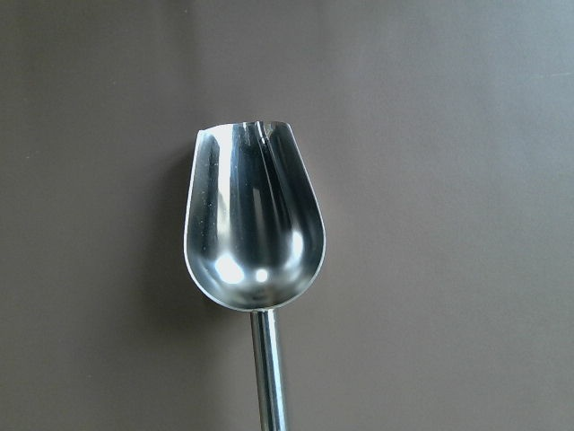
Input: How long would a straight line from the silver scoop seen at (x=254, y=225) to the point at (x=384, y=259) be?
Output: 4.2 inches
Input: Work out how far the point at (x=221, y=310) is from the point at (x=528, y=239).
Output: 9.8 inches
Input: Need depth of the silver scoop seen at (x=254, y=225) from the camera.
Output: 11.7 inches
Input: How far apart are the point at (x=340, y=145) and the point at (x=461, y=79) in real space, point to point?
Output: 4.5 inches
